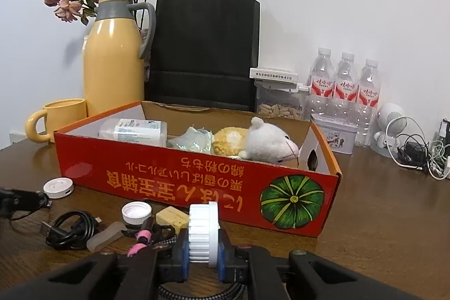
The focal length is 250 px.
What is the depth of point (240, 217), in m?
0.245
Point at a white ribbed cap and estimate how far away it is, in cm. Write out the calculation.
Pixel: (203, 234)
Edges: (202, 263), (205, 203)
Size in the image = sqrt((205 - 202)^2 + (263 - 203)^2) = 60 px
True size: about 3.1 cm
Depth = focal length * true size / size in the image = 250 * 3.1 / 60 = 12.9 cm
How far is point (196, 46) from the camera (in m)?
0.529
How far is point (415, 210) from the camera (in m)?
0.278
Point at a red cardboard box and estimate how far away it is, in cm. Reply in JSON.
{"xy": [195, 181], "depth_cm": 24.1}
